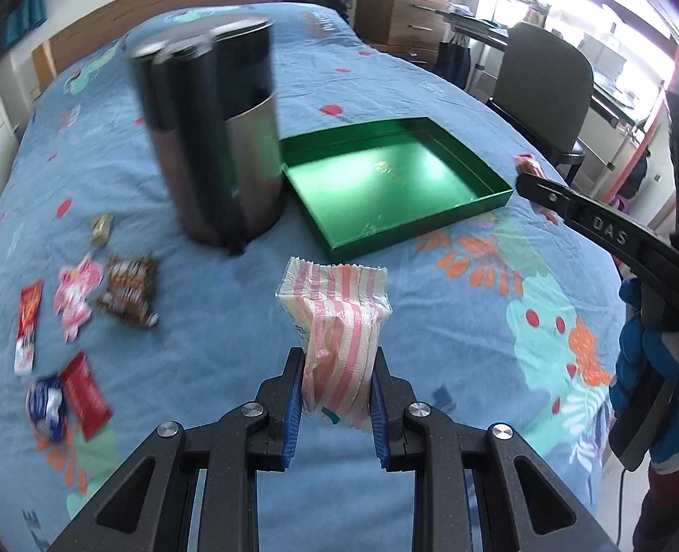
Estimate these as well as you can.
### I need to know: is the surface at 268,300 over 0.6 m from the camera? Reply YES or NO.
NO

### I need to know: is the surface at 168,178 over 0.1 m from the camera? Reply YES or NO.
YES

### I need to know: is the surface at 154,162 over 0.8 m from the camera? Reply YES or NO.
NO

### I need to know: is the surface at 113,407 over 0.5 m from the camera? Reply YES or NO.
NO

